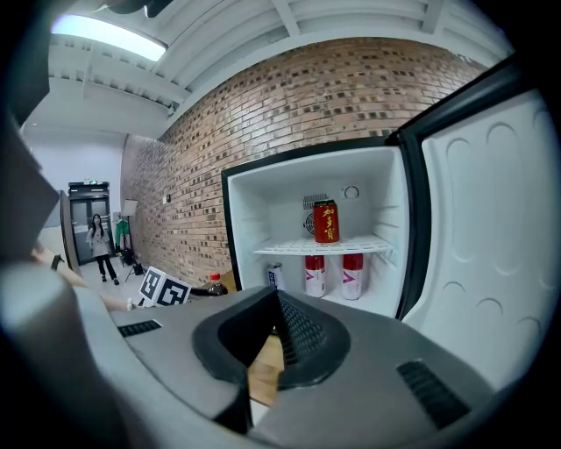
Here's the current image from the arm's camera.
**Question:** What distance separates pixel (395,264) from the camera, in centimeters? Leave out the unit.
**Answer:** 21.8

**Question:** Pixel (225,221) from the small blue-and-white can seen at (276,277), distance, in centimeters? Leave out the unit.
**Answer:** 22.5

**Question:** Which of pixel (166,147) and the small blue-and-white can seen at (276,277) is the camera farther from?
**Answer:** pixel (166,147)

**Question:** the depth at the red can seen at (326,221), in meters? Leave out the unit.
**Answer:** 0.315

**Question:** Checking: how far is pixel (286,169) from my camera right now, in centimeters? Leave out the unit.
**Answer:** 28.7

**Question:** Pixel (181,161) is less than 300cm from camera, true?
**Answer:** yes

